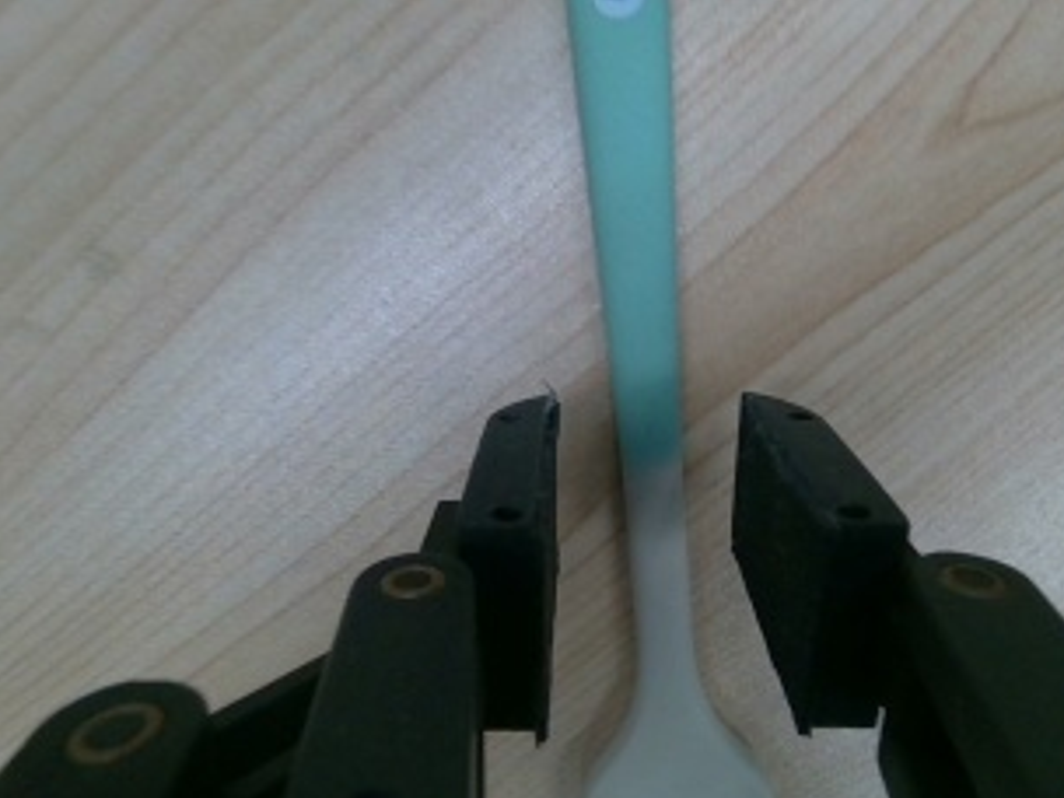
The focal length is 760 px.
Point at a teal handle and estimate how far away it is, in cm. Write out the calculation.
Pixel: (638, 260)
Opposite edges: (595, 232), (672, 224)
Span in pixels = sqrt((672 - 595)**2 + (232 - 224)**2) = 77 px
Actual span ~ 1.1 cm
Depth = focal length * actual span / span in pixels = 760 * 1.1 / 77 = 10.9 cm
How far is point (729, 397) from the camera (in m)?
0.120
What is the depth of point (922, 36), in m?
0.112
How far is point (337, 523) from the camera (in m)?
0.125
